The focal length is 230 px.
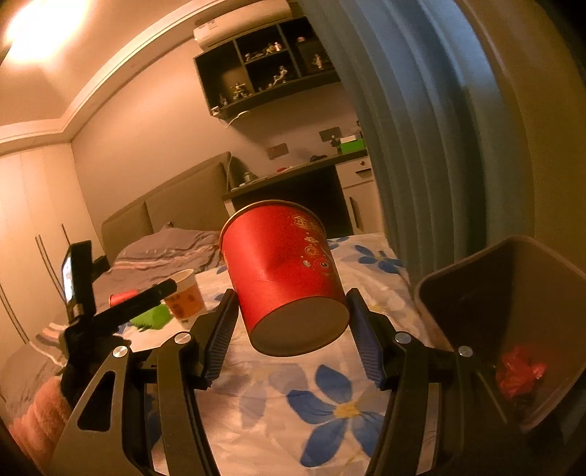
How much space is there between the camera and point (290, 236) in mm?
117

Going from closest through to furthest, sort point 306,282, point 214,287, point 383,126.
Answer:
point 306,282 → point 214,287 → point 383,126

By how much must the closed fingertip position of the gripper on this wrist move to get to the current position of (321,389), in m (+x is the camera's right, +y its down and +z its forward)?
(0.026, 0.099, 0.044)

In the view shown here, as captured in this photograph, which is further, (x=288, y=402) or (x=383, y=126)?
(x=383, y=126)

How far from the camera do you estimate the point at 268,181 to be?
1341 millimetres

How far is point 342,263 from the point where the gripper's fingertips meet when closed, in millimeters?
267

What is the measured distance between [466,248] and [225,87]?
192.0 cm

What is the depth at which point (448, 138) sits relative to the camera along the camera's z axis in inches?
16.81

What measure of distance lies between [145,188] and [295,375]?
2375 mm

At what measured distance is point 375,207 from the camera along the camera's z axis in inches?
51.00

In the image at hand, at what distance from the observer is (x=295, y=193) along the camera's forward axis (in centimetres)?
156.5

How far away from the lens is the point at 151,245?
5.148ft

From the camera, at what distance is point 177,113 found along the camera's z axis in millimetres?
1651

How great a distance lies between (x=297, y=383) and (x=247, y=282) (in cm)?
14.0

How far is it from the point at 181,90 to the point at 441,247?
2.274m

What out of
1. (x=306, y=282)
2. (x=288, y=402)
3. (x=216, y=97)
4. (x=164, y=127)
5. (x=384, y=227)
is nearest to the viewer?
(x=306, y=282)

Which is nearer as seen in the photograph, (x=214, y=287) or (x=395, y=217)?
(x=214, y=287)

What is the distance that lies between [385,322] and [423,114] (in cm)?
65.0

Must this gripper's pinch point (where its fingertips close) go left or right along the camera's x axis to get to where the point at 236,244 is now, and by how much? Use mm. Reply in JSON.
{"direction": "left", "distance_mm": 32}

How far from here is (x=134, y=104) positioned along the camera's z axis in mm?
1616

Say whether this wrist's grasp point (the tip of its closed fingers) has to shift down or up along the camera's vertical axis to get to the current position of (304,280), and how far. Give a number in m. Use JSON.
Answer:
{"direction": "up", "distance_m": 0.019}

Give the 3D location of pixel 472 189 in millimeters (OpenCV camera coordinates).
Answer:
(479, -134, 450)

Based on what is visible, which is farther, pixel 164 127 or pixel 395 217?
pixel 164 127

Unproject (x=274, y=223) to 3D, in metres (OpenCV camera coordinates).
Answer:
(-0.010, -0.009, 0.123)

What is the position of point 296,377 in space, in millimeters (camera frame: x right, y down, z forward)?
(4, 132, 190)

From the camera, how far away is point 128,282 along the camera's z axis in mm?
1298

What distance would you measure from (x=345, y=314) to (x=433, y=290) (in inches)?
8.36
